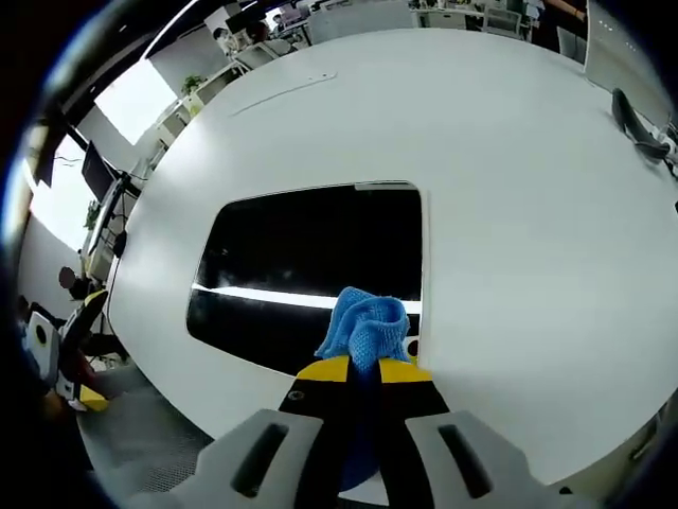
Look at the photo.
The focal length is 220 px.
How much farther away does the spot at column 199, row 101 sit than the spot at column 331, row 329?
219.1 cm
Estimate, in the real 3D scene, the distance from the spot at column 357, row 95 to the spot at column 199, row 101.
392.3 cm
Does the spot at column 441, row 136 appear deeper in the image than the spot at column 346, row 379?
Yes
